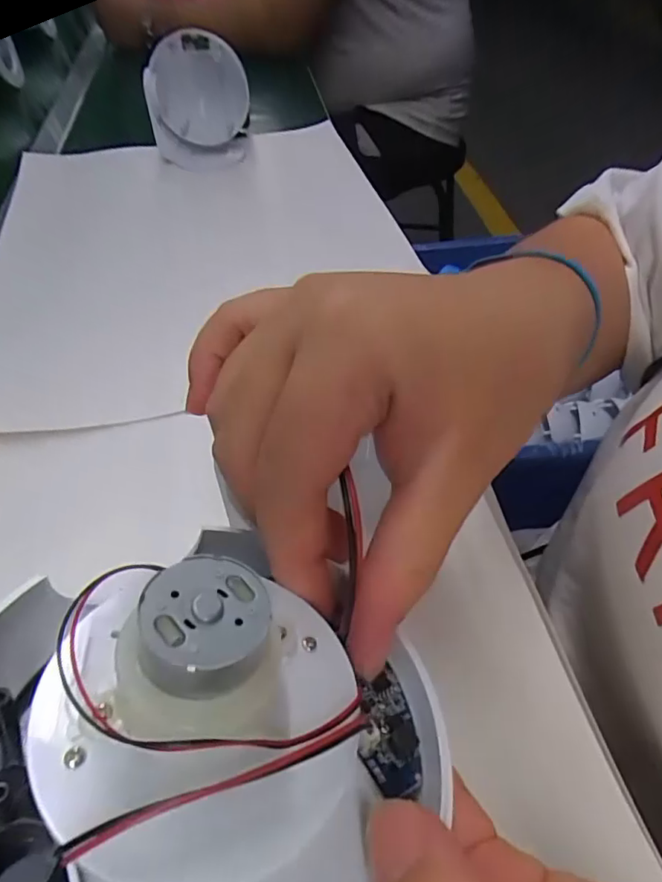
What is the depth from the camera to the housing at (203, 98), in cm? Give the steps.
Edges: (196, 28), (196, 170)
Physical size parallel to the image plane: about 16.5 cm
Size in the image = 170 - 28 = 142 px
Focal length: about 540 px
Distance = focal length * physical size / size in the image = 540 * 16.5 / 142 = 62.7 cm
